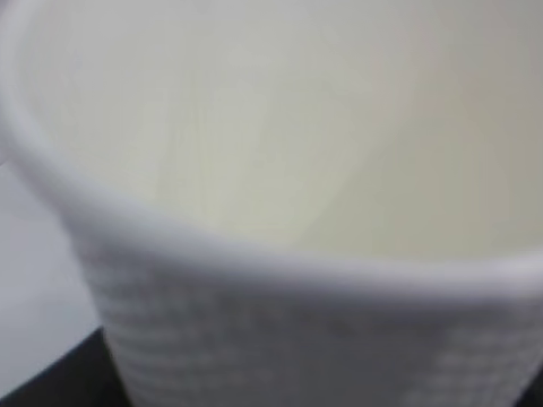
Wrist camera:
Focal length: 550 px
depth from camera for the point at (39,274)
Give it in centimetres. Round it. 49
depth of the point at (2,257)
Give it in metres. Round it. 0.51
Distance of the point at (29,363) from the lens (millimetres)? 414
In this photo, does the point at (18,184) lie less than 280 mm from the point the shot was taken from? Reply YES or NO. NO.
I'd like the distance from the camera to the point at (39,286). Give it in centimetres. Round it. 48
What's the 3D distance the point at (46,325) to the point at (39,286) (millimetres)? 48
